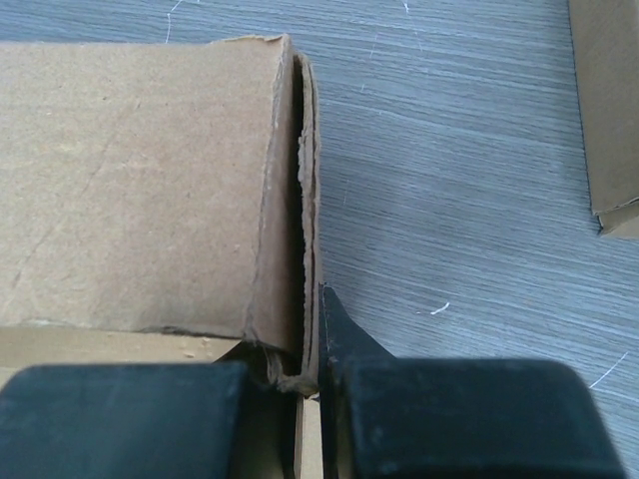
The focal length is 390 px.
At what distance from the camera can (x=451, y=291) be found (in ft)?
0.75

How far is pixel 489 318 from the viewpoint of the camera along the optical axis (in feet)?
0.73

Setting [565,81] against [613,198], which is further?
[565,81]

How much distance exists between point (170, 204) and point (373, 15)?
0.760ft

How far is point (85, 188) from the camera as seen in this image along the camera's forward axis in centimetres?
7.9

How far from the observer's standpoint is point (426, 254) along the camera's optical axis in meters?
0.23

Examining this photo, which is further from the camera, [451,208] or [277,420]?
[451,208]

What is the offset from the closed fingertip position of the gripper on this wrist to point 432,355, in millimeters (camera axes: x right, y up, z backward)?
(71, -47, -77)

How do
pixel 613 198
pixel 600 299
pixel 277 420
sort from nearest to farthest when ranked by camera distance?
pixel 277 420 → pixel 613 198 → pixel 600 299

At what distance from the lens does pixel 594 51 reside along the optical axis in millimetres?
203

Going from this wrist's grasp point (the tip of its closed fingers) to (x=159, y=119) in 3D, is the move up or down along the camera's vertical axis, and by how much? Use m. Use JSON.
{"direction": "up", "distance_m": 0.045}

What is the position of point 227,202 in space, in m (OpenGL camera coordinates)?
(-0.017, 0.008, -0.076)

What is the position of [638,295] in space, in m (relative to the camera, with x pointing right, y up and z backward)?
(0.176, -0.028, -0.210)

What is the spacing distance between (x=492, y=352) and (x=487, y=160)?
0.11m

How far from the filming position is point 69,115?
87 millimetres

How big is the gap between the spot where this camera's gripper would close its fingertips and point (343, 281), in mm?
92

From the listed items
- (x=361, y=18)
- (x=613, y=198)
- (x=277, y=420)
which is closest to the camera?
(x=277, y=420)

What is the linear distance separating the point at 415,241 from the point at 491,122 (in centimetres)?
8.4

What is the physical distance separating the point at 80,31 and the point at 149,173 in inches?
11.44

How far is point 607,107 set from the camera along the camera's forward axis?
193mm

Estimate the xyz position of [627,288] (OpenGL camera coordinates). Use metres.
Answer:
(0.171, -0.024, -0.212)

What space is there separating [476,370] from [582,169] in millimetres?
239

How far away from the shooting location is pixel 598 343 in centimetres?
21.2

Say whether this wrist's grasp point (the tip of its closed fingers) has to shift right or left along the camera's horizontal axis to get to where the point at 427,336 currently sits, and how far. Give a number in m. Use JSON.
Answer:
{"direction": "right", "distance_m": 0.068}

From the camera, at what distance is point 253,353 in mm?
82

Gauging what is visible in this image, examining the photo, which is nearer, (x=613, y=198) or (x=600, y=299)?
(x=613, y=198)
